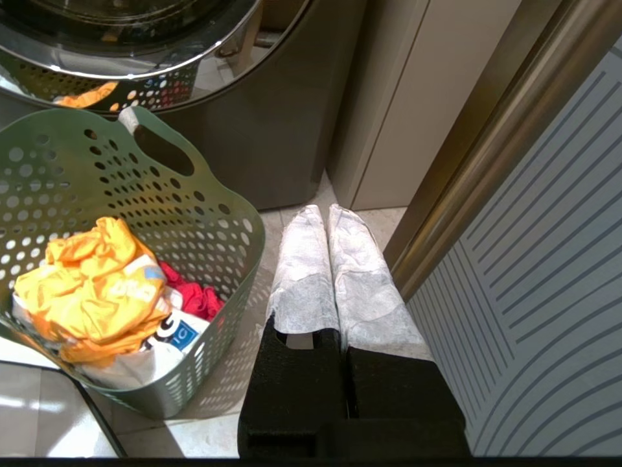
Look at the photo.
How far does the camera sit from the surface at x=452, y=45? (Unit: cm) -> 62.0
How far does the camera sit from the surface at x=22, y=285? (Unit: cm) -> 62.9
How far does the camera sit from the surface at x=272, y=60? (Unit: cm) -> 58.9
